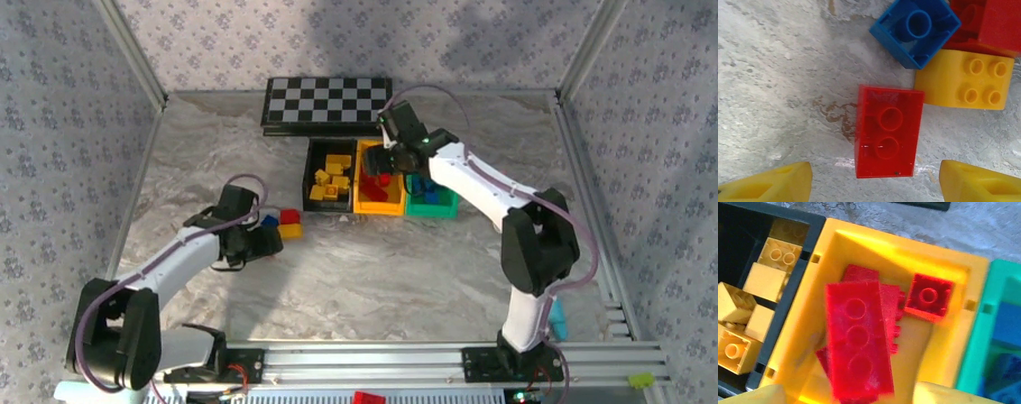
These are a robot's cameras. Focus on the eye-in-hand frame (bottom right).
6 inches forward along the gripper axis — would that still leave it short of the yellow bin located at x=835, y=237? Write 1 for yes and 0 for no.
=> 0
So is the green bin located at x=974, y=344 left of the fingers, or right of them?
=> right
in gripper-cam coordinates, is the yellow bin located at x=835, y=237 an up move or a down move?
=> up
What is the distance between the camera and the green bin located at x=974, y=344? In inches, please. Leave out the unit.
=> 5.4
How much left-right adjustment before the fingers are lined up with the yellow bin located at x=835, y=237? In inches, please. Leave out the unit. Positive means right.
=> -0.4
